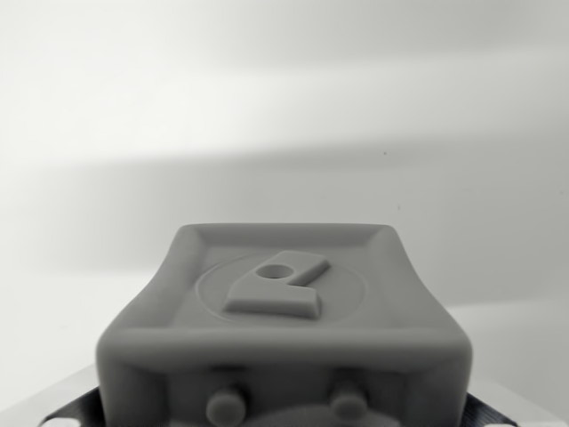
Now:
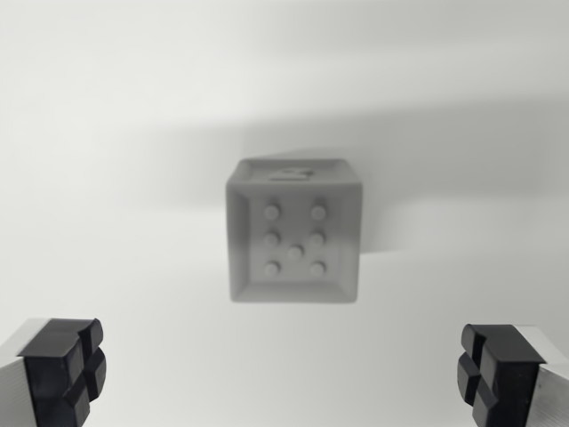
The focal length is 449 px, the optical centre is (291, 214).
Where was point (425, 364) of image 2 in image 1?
out of view
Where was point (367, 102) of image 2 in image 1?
[396, 101]
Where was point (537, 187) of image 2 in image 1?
out of view
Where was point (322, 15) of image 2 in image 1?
out of view
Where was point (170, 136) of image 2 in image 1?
[105, 152]
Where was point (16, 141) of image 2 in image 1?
out of view
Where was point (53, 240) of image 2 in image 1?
out of view
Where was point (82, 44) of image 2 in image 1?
out of view
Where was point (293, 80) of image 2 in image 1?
[286, 68]
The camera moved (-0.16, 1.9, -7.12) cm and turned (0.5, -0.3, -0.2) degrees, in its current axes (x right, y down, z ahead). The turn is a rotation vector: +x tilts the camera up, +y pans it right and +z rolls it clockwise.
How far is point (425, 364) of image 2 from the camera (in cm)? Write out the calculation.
In image 1: out of view, so can't triangulate
Estimated depth ≈ 26.3 cm
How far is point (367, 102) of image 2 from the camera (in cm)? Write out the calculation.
In image 1: (396, 101)
Lens distortion: small
Without the rotation = (396, 101) rotated by (-0.5, 0.3, 0.2) degrees = (399, 105)
Disparity in x = 399 − 367 = 32 px
Pixels from centre = 399 − 291 = 108 px
Depth = (focal length × move right − pixels from centre × move ahead) / disparity = (449 × (-0.16) − 108 × (-7.12)) / 32 = (-71.84 − (-768.96)) / 32 = 697.12 / 32 = 21.8 cm
